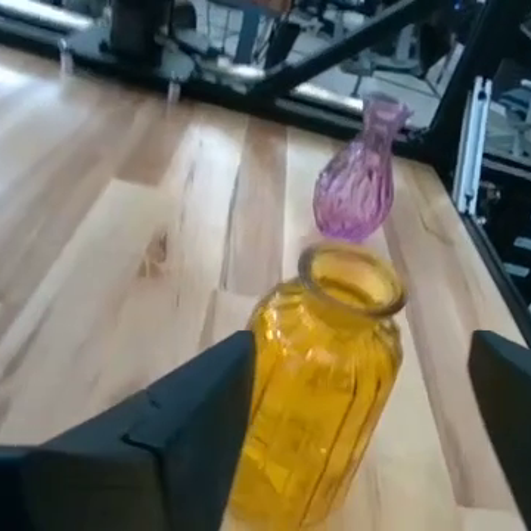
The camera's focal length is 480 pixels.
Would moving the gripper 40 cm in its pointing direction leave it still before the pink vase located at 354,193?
No
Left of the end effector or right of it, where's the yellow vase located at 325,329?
Left
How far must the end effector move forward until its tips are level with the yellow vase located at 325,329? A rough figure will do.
4 cm
